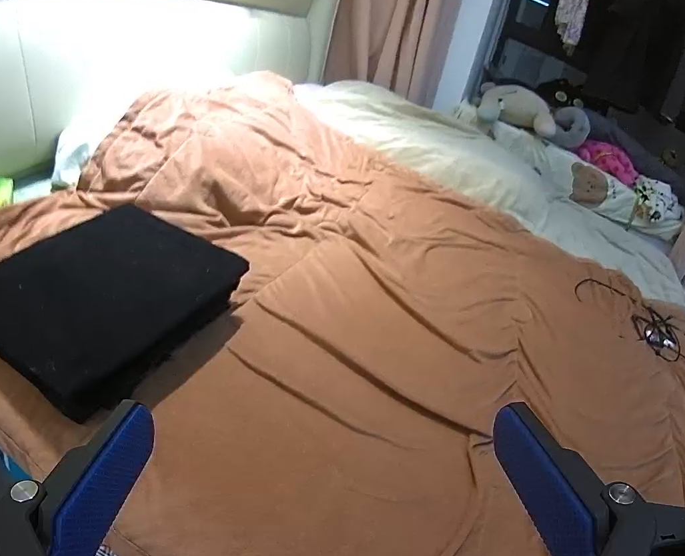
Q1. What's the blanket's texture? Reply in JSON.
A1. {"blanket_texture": "soft and wrinkled"}

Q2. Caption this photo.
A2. A folded black cloth lies on a rumpled orange blanket, with stuffed toys in the background.

Q3. What distance separates the surface at (139, 240) from the camera?
A3. 461 millimeters

Q4. distance camera the surface at (635, 226)
A4. 1516 millimeters

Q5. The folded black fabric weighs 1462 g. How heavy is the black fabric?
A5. The folded black fabric weighs 1462 g.

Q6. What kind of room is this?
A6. A bedroom, by the bed

Q7. From the camera, how far is the bed near (383, 421)?
A7. 439 millimeters

